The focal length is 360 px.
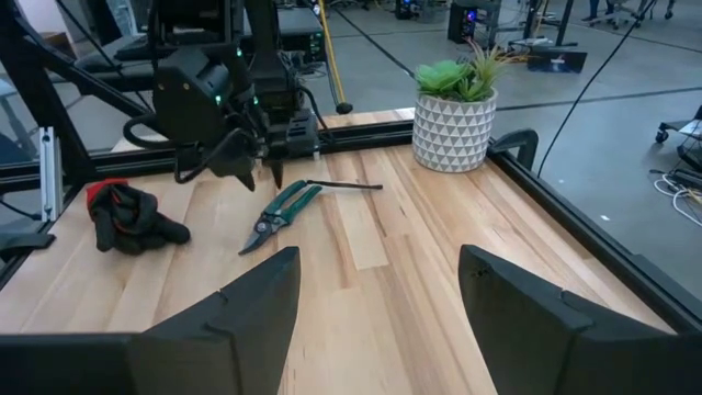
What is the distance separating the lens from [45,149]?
1.833 feet

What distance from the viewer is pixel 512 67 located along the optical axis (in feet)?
13.35

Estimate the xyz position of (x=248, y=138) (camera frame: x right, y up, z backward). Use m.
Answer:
(-0.110, 0.067, -0.390)

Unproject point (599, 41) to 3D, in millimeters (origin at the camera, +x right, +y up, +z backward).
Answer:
(3390, 2144, -4730)

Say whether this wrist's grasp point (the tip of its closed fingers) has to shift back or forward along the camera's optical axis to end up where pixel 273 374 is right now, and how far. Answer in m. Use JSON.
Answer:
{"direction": "back", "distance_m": 0.030}

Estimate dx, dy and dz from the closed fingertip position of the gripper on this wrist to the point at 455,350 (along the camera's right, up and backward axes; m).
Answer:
(0.094, -0.128, -0.234)

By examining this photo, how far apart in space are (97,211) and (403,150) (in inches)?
19.77

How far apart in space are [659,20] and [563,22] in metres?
2.59

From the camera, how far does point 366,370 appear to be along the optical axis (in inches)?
12.98

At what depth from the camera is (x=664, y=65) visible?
151.49 inches

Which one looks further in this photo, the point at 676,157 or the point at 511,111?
the point at 511,111

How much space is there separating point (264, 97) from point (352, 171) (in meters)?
0.20

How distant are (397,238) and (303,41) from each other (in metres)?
0.78

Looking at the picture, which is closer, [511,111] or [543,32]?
[511,111]

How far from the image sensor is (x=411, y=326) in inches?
14.42

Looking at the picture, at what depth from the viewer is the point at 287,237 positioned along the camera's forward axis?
488 mm

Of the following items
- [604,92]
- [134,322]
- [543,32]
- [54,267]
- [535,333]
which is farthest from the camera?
[543,32]

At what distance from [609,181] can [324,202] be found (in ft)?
7.30

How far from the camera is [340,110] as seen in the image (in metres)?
1.30

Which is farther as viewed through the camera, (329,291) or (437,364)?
(329,291)

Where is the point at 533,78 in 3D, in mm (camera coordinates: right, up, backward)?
(1977, 1297, -3751)

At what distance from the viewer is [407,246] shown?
0.47 meters

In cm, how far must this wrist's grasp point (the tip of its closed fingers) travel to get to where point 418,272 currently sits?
33.4

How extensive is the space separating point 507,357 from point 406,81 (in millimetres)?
4015

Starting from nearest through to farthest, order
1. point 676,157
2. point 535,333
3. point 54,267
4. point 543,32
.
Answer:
1. point 535,333
2. point 54,267
3. point 676,157
4. point 543,32

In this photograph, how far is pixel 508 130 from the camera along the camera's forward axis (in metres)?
2.75

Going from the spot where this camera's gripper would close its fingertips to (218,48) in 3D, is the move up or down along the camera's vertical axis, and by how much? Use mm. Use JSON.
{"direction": "up", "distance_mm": 165}
